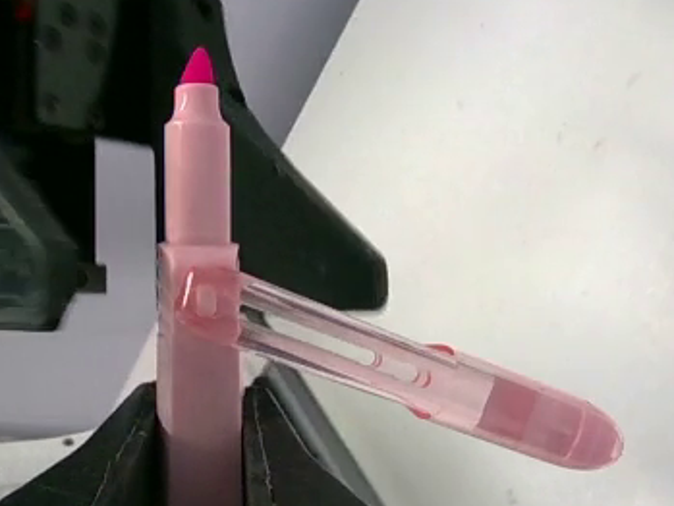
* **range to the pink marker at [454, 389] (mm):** 135
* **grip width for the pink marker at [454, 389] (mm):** 11
